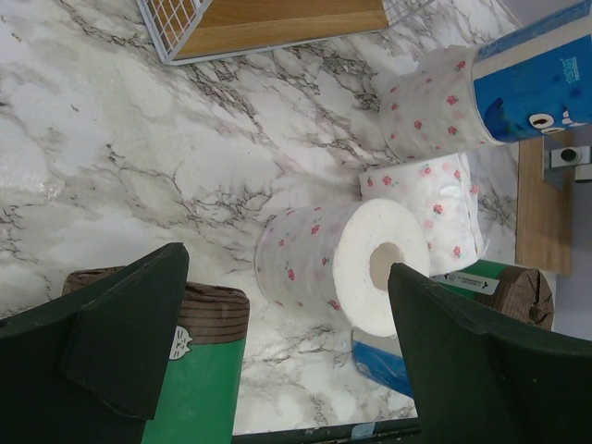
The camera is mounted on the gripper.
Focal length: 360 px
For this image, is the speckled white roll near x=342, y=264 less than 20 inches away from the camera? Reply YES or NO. YES.
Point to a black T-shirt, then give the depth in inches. There isn't a black T-shirt in this view.
